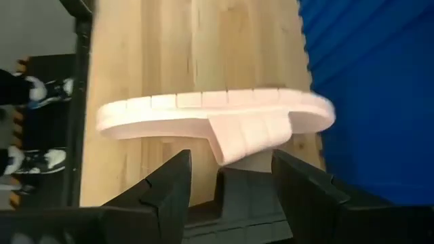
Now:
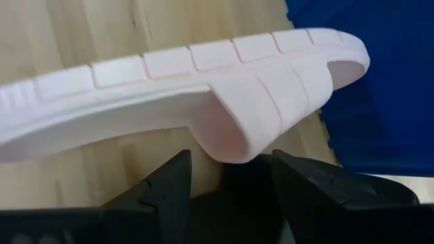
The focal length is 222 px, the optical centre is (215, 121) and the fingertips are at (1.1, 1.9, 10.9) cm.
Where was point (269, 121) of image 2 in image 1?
[237, 143]
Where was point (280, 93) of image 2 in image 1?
[248, 127]
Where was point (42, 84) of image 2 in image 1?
[129, 102]
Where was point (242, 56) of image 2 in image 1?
[230, 102]
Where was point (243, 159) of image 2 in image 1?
[221, 164]
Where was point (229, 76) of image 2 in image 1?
[220, 112]
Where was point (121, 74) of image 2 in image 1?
[164, 103]
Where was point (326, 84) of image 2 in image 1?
[284, 126]
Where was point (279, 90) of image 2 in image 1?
[248, 125]
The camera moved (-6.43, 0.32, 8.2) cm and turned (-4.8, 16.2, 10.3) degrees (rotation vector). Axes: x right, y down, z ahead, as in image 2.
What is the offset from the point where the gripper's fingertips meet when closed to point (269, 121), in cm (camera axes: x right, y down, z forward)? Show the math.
In image 1: (237, 143)
Lens distortion: small
Without the rotation = (237, 143) rotated by (4.8, -16.2, -10.3) degrees = (176, 126)
Disparity in x = 176 − 269 = -93 px
Pixels from centre = 176 − 215 = -39 px
Depth = (focal length × move right − pixels from centre × move ahead) / disparity = (222 × (-6.43) − (-39) × 8.2) / (-93) = (-1427.46 − (-319.8)) / (-93) = -1107.66 / (-93) = 11.9 cm
Right of the camera = (x − centre x) × depth / focal length = (269 − 215) × 11.9 / 222 = 2.9 cm
Down from the camera = (y − centre y) × depth / focal length = (121 − 121) × 11.9 / 222 = 0.0 cm
From the fingertips = (right, down, depth) − fingertips = (2.9, 0.0, 11.9) − (1.1, 1.9, 10.9) = (1.8, -1.9, 1.0) cm
Between the fingers? no
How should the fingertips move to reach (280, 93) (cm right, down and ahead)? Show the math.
In image 1: (248, 127)
Lens distortion: small
Without the rotation = (248, 127) rotated by (4.8, -16.2, -10.3) degrees = (184, 108)
Disparity in x = 184 − 280 = -96 px
Pixels from centre = 184 − 215 = -31 px
Depth = (focal length × move right − pixels from centre × move ahead) / disparity = (222 × (-6.43) − (-31) × 8.2) / (-96) = (-1427.46 − (-254.2)) / (-96) = -1173.26 / (-96) = 12.2 cm
Right of the camera = (x − centre x) × depth / focal length = (280 − 215) × 12.2 / 222 = 3.6 cm
Down from the camera = (y − centre y) × depth / focal length = (93 − 121) × 12.2 / 222 = -1.5 cm
From the fingertips = (right, down, depth) − fingertips = (3.6, -1.5, 12.2) − (1.1, 1.9, 10.9) = (2.5, -3.4, 1.3) cm
Between the fingers? no
